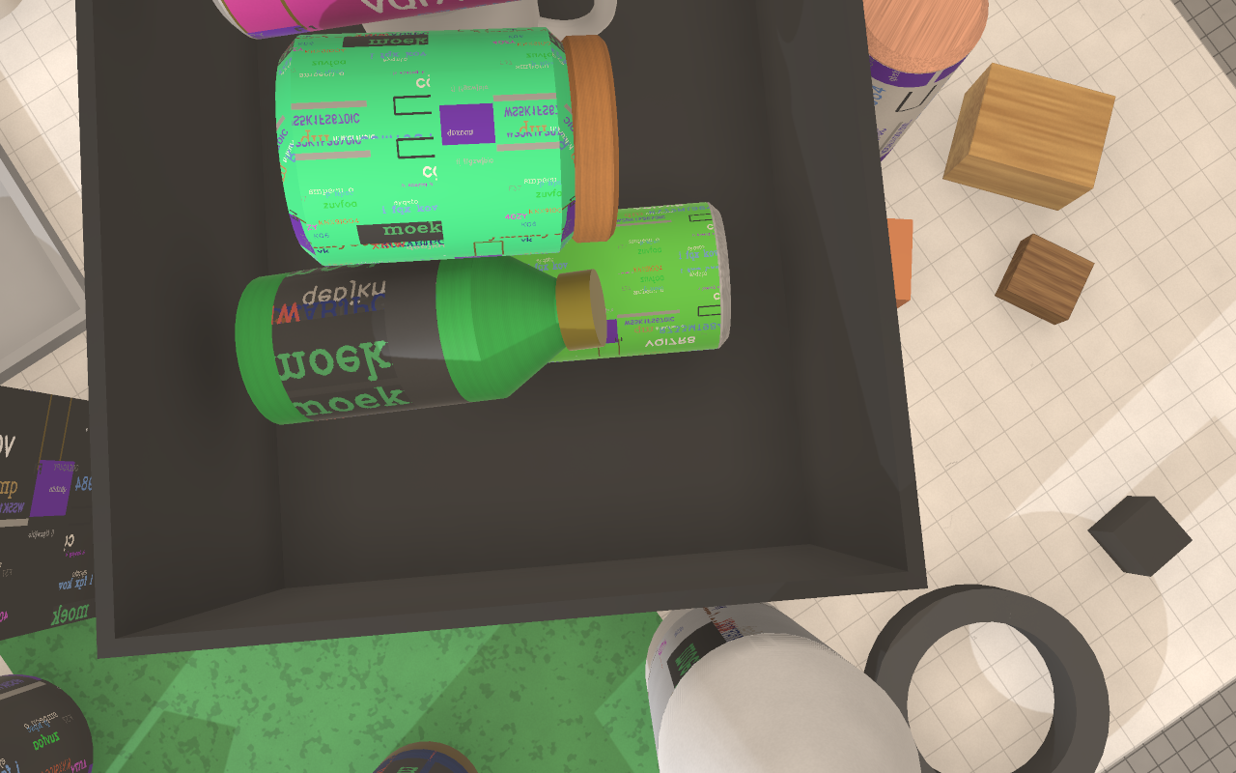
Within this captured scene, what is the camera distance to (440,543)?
0.49m

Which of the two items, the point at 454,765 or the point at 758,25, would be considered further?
the point at 758,25

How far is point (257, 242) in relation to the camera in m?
0.49

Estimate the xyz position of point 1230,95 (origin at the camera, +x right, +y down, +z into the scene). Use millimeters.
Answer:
(305, -145, 520)

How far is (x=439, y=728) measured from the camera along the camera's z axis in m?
0.49

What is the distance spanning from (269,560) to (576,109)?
25.9 centimetres

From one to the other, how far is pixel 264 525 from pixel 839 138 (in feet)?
0.98

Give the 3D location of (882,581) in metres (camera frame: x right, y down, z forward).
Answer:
(0.083, 0.061, 0.327)

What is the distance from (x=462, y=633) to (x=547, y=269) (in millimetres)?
180

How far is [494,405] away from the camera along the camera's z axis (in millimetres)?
500

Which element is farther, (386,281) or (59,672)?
(59,672)

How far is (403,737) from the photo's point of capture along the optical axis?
1.599 ft

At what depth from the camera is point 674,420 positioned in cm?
49.9

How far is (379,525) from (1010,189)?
343 mm

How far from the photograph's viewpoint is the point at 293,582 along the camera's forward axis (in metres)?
0.49

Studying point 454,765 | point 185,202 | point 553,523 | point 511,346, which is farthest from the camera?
point 553,523

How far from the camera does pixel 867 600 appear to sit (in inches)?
19.50
